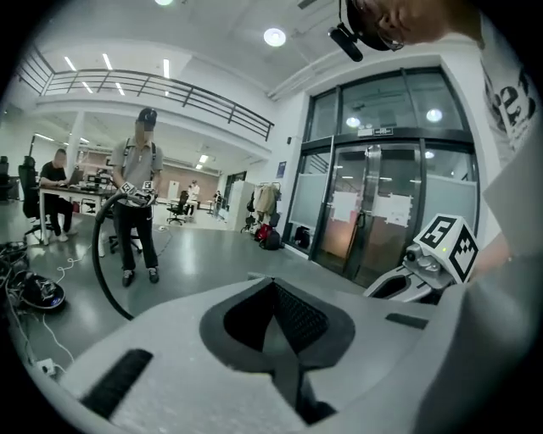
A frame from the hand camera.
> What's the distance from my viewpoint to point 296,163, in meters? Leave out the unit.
3.200
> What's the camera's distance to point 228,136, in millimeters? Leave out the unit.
3050
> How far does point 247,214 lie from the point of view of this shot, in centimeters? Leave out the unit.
428.9
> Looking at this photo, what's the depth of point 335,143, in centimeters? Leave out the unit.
238.7
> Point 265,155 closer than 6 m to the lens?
yes
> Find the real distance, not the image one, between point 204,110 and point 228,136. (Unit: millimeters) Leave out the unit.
1054
